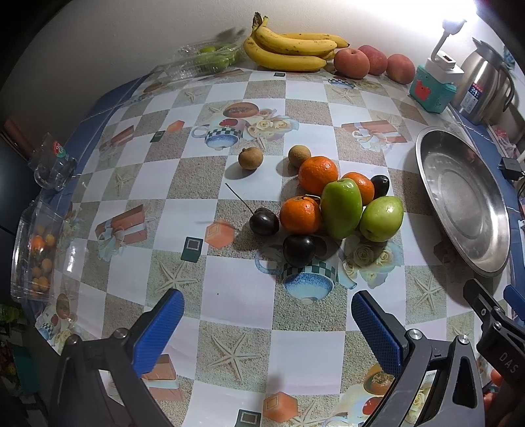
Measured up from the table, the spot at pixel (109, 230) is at 0 inches.
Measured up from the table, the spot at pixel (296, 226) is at 1 inch.
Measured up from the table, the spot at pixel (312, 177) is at 1 inch.
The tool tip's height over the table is 2 inches.
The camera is 7 inches above the table.
